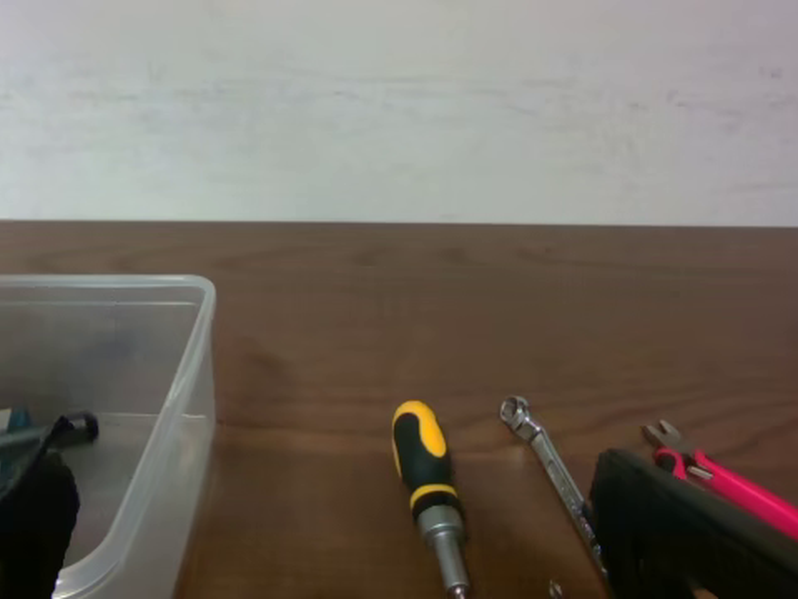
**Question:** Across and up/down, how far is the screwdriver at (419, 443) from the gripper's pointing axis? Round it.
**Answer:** 5 centimetres to the right, then 12 centimetres down

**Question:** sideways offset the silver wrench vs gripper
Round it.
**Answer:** 12 centimetres to the right

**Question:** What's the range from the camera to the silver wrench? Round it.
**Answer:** 34 centimetres

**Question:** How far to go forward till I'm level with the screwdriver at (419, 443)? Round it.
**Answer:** 16 centimetres

